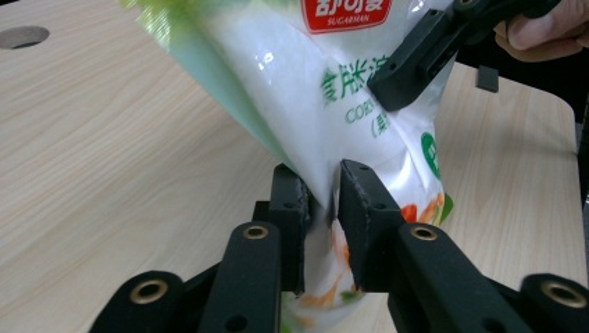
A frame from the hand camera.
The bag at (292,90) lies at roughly 83 millimeters from the camera.
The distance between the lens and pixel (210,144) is 229 millimeters.
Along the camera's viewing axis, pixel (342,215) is 96 millimeters out.
